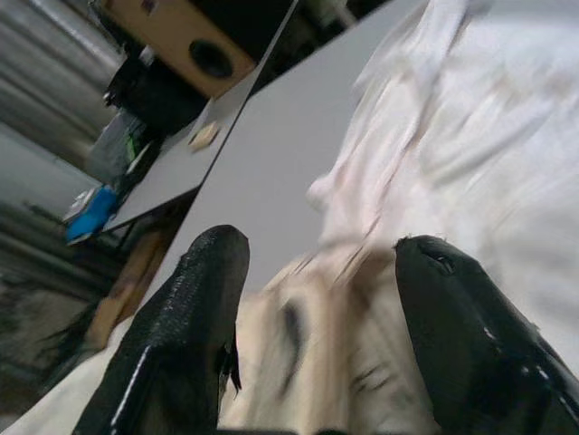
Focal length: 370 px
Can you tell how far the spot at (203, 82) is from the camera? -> 90.5 cm
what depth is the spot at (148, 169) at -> 109.4 cm
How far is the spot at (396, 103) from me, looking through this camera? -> 28.4 cm
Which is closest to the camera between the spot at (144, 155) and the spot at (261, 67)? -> The spot at (261, 67)
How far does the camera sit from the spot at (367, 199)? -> 26.8 cm
